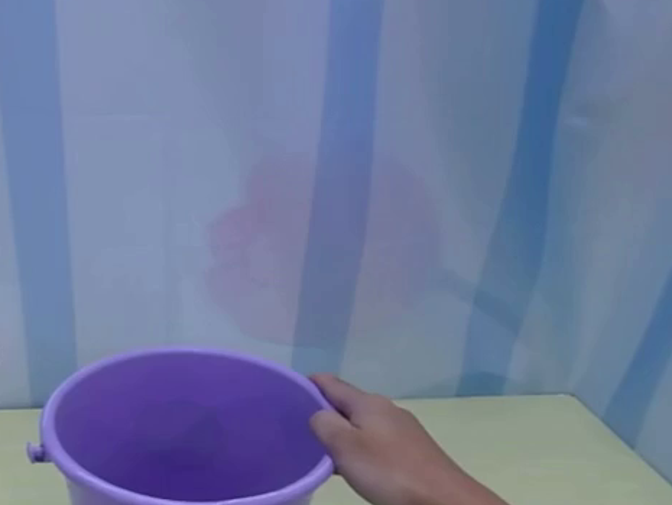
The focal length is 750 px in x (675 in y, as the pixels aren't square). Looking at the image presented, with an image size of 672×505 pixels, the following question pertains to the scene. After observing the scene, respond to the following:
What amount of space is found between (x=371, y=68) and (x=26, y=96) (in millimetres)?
302

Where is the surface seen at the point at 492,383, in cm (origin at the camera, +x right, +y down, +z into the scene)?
(16.9, 16.6, 92.5)

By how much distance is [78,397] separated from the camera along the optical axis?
0.559 metres

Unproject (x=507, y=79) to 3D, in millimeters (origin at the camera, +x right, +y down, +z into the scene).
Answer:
(140, -165, 755)

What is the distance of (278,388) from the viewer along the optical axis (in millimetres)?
596

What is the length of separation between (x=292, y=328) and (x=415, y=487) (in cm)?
37.6

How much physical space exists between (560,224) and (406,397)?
0.248 metres

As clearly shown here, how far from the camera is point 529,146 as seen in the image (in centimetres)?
79.0

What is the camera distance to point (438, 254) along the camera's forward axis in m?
0.814

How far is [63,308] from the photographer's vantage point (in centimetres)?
71.4

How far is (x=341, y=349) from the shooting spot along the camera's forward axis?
32.73 inches

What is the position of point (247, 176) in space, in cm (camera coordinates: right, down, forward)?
(-8.3, -7.9, 72.5)

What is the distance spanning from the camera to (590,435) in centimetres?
83.5

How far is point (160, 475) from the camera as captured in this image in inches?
23.27

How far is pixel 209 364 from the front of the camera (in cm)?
58.8
